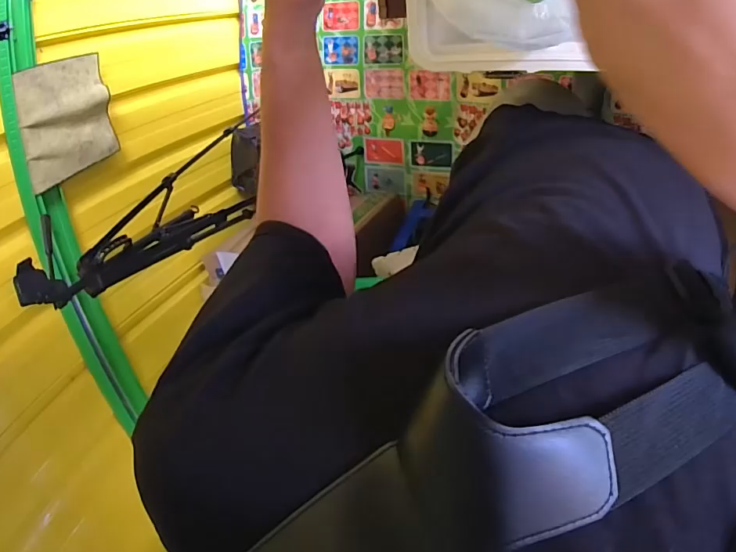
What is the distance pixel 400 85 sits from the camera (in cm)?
129.1

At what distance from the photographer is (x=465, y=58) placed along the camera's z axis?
1.562ft

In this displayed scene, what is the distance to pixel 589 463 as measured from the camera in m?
0.147

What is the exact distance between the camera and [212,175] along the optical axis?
1.111 metres

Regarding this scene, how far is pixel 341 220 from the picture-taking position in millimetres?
430

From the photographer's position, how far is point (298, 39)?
33.2 centimetres

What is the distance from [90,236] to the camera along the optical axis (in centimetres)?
106.6

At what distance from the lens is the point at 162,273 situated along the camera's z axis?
1159mm

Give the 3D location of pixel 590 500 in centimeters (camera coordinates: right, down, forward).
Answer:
(7.1, 8.3, 14.4)

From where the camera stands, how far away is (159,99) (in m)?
1.463

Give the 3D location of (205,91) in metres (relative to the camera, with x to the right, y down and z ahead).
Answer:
(-0.648, -0.646, 1.660)
